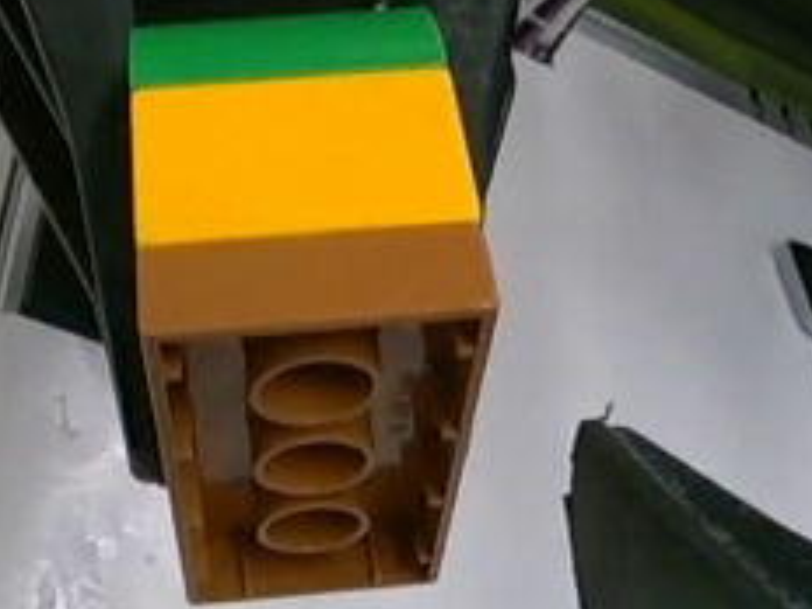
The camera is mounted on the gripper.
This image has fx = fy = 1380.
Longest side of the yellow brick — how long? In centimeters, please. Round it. 3
